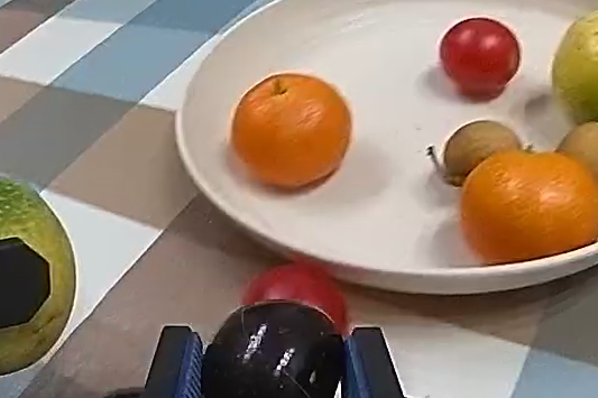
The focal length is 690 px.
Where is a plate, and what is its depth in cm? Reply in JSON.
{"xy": [383, 224], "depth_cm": 22.1}
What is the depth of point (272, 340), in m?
0.112
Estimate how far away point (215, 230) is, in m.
0.240
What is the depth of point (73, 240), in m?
0.249
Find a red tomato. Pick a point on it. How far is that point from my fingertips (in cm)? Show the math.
Where the fingertips would meet: pixel (274, 371), depth: about 12.9 cm
Red tomato: pixel (483, 53), depth: about 25.1 cm
Forward = object depth - fingertip depth = 25.1 - 12.9 = 12.2 cm
Right of the fingertips: about 8.0 cm
Down from the fingertips: about -8.6 cm
Distance = sqrt(forward^2 + right^2 + down^2) = sqrt(12.2^2 + 8.0^2 + (-8.6)^2) = 16.9 cm
